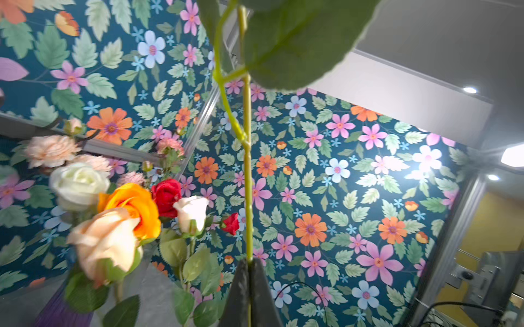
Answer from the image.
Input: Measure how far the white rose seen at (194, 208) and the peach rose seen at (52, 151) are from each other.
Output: Measured in 3D, the distance from the white rose seen at (194, 208) to the peach rose seen at (52, 151) is 12 inches.
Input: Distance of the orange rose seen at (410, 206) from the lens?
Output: Seen from the camera, the orange rose seen at (410, 206) lies at a depth of 25 inches.
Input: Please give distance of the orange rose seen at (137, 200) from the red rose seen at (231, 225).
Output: The actual distance between the orange rose seen at (137, 200) and the red rose seen at (231, 225) is close to 13 inches.
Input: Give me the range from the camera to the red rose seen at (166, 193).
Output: The distance between the lens and the red rose seen at (166, 193) is 11 inches.
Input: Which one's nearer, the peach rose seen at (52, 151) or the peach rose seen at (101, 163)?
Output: Looking at the peach rose seen at (52, 151) and the peach rose seen at (101, 163), what sits nearer the lens is the peach rose seen at (52, 151).
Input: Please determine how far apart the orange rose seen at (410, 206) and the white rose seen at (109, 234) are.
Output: The orange rose seen at (410, 206) and the white rose seen at (109, 234) are 33 inches apart.
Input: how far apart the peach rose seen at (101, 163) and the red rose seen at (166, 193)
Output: Measured in 3D, the distance from the peach rose seen at (101, 163) to the red rose seen at (166, 193) is 9 inches.
